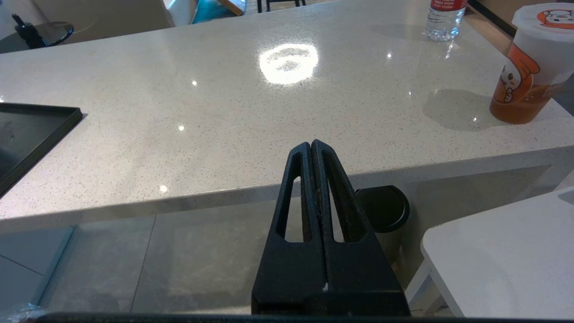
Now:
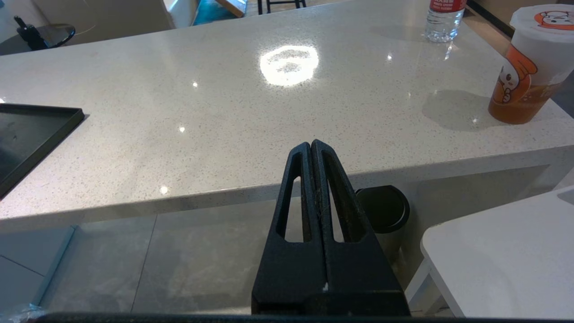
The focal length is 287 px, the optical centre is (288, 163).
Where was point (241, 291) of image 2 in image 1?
[241, 290]
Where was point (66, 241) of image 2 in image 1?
[65, 240]
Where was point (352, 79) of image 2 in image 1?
[352, 78]
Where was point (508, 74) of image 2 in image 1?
[510, 74]
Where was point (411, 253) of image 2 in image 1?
[411, 253]
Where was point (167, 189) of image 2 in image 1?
[166, 190]
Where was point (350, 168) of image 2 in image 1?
[351, 168]
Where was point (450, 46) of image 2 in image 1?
[451, 45]
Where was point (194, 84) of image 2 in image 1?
[193, 83]
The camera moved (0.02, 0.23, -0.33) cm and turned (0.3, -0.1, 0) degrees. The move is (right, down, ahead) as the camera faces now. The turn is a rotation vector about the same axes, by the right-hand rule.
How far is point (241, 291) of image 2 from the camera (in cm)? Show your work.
Match in image 1: (241, 290)
Lens distortion: small
With the camera's turn undone = (241, 290) rotated by (-0.3, 0.1, 0) degrees = (241, 292)
Parallax in y = 292 - 291 = 1 px, too small to triangulate
Estimated depth: about 108.1 cm
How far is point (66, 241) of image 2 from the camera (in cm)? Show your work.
Match in image 1: (65, 240)
Lens distortion: small
With the camera's turn undone = (65, 240) rotated by (-0.3, 0.1, 0) degrees = (65, 242)
Parallax in x = 65 - 66 = -1 px, too small to triangulate
Estimated depth: about 125.3 cm
